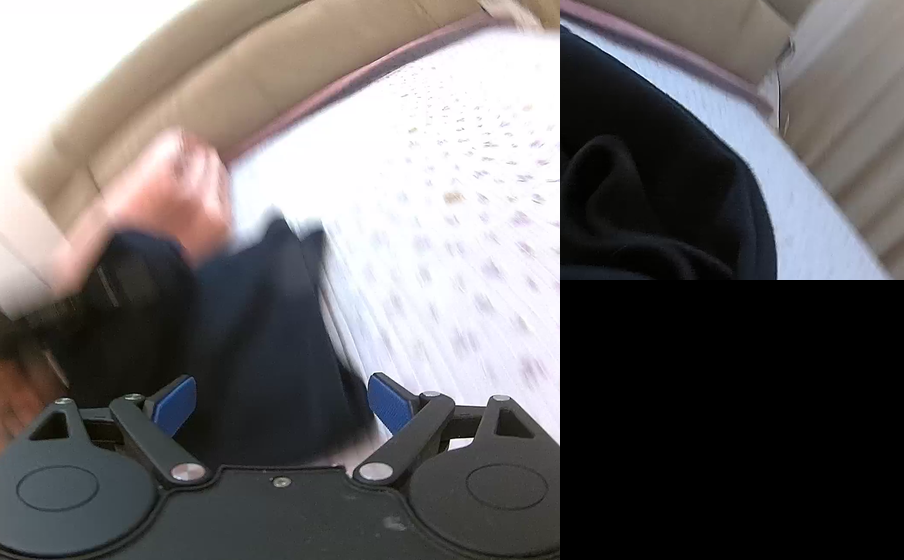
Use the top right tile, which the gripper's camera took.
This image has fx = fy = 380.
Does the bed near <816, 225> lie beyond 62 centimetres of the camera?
yes
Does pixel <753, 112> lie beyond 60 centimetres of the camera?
yes
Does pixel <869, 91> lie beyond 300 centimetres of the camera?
no
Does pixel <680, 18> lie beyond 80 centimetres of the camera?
yes
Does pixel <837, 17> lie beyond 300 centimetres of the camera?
no
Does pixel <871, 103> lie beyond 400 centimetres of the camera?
no
